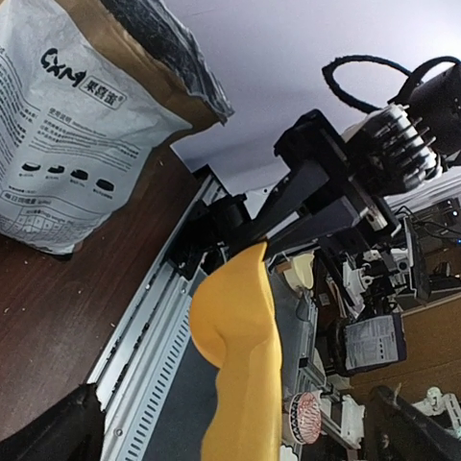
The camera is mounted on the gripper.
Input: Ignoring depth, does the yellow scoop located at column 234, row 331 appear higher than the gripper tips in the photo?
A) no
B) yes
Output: B) yes
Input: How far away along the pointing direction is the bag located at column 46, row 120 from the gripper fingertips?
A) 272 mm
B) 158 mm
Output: B) 158 mm
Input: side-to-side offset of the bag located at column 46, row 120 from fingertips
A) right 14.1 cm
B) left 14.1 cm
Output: B) left 14.1 cm
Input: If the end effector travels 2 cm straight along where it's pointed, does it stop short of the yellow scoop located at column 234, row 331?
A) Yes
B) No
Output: A) Yes
